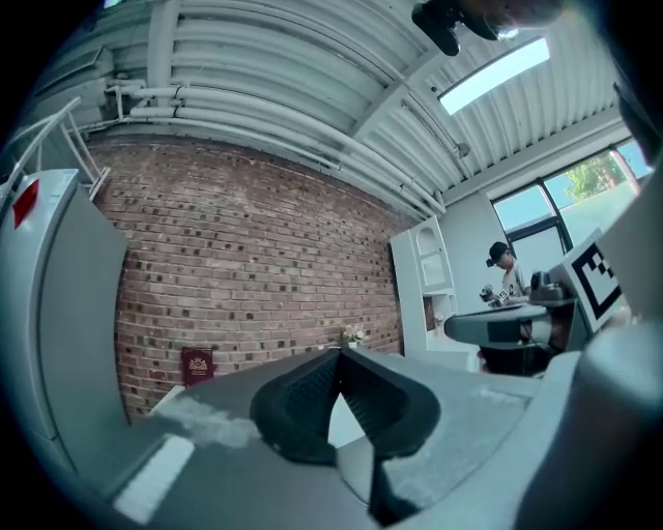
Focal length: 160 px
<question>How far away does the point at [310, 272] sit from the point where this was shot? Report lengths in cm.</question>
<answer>109.2 centimetres</answer>
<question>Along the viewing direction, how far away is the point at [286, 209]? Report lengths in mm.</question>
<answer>1125 millimetres</answer>
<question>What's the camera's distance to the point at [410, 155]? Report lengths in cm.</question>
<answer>154.2 centimetres</answer>
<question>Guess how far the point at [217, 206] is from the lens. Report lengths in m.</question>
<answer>0.855 metres</answer>
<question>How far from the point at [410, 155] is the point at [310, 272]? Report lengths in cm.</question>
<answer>182.3 centimetres</answer>
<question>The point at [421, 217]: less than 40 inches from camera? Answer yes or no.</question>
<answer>No</answer>
